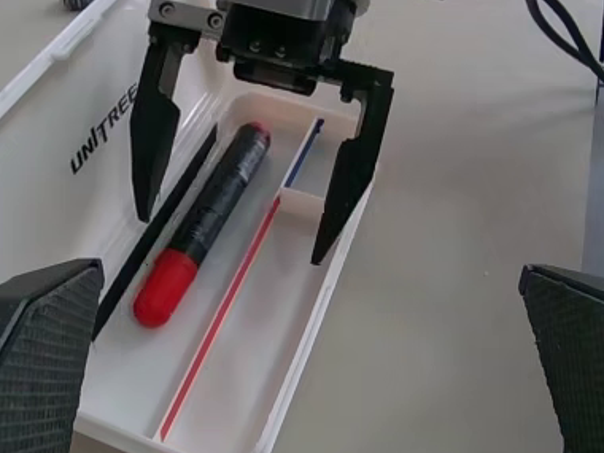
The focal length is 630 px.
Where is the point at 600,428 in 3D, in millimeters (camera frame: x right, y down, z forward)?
(38, 26, 80)

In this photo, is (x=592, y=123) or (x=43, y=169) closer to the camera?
(x=43, y=169)

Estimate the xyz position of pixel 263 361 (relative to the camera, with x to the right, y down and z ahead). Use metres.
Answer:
(-0.016, 0.054, 0.251)

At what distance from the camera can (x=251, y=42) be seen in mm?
214

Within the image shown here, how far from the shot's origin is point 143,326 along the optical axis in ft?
0.840

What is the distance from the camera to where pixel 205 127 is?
0.333 metres

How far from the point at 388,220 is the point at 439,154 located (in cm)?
5.4

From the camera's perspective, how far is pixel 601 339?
81 mm

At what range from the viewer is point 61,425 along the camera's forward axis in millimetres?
81

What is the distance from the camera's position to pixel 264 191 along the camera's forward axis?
308mm

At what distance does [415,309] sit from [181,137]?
0.148m

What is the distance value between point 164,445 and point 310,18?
0.501ft

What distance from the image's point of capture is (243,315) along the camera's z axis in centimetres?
26.3

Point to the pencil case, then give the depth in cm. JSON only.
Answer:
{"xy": [3, 135], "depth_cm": 22.5}

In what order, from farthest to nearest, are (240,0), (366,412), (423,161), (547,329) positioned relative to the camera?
(423,161) → (366,412) → (240,0) → (547,329)

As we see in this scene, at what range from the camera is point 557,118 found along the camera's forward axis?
0.352 metres

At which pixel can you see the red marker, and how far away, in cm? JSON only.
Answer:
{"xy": [202, 224], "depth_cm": 28.4}

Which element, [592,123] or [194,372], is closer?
[194,372]

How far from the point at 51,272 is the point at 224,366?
16.6 centimetres
